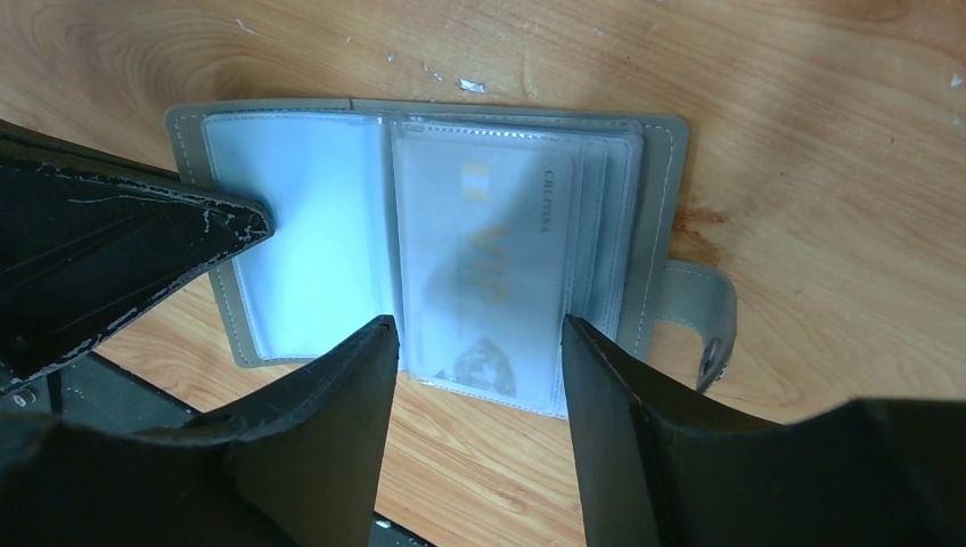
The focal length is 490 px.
I need the approach-axis distance from the fingertips to the card holder at column 393, row 187.
Answer:
approx. 3.8 cm
I need the approach-axis distance from the fingertips to the pale printed credit card at column 481, row 190.
Answer:
approx. 2.7 cm
what's the side-to-side gap from the fingers to the card holder at column 393, row 187
Answer:
left 2.1 cm
The pale printed credit card at column 481, row 190, left or right of the fingertips, and how much?
Answer:
right 0.7 cm
